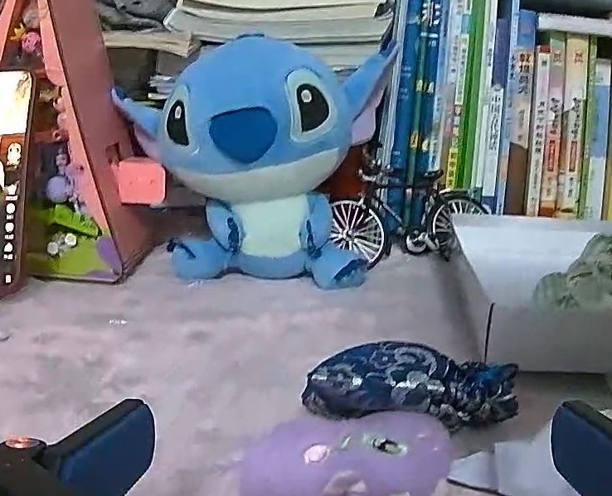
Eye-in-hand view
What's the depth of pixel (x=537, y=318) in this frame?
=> 28.2 cm
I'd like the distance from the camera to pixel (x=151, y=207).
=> 54.0 cm
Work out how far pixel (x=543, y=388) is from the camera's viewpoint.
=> 29.9 cm
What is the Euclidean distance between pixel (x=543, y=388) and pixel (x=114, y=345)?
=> 24.0 cm
